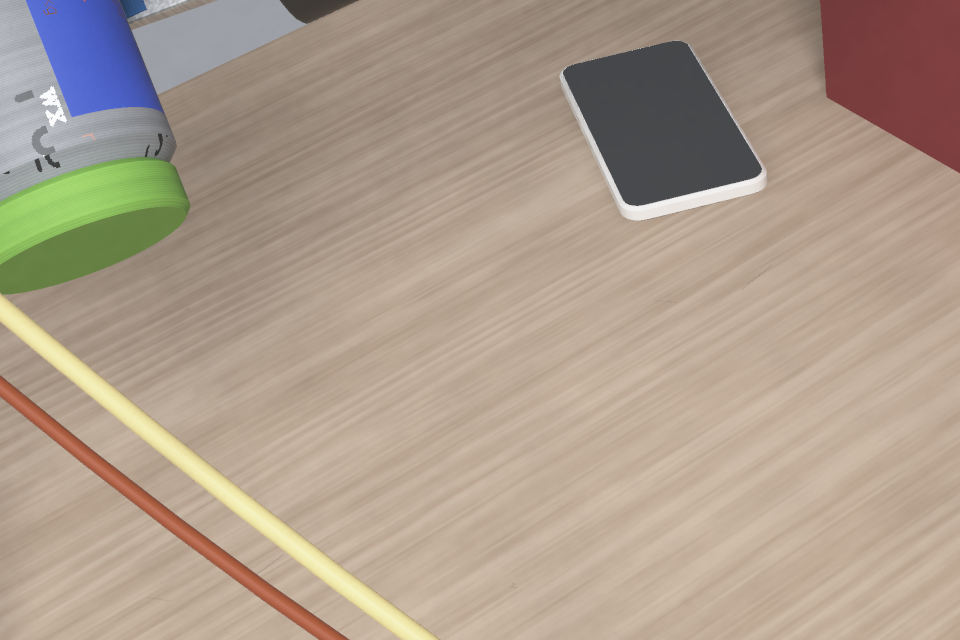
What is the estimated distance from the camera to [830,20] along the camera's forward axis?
0.923 metres

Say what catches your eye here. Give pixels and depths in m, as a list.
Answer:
- phone [661, 131]: 0.938 m

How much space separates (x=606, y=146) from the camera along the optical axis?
93.5 cm

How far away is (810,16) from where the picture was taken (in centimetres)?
102.0

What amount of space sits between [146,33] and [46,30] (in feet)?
7.771

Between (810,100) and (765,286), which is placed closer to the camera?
(765,286)

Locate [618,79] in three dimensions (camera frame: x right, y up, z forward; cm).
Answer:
(6.8, 11.9, 98.3)

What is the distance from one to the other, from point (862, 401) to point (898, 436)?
0.082ft

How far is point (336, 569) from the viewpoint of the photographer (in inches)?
15.25

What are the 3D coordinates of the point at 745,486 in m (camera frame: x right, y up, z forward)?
(0.099, -0.062, 0.744)

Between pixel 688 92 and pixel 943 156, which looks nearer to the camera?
pixel 943 156

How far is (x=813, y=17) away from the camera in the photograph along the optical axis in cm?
101.8

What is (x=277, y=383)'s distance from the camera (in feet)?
2.762

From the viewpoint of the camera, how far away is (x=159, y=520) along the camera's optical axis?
0.415 m

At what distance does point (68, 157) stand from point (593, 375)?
0.328 m

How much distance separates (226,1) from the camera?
2895 millimetres

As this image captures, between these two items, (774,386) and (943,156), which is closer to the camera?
(774,386)

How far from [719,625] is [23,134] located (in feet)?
0.991
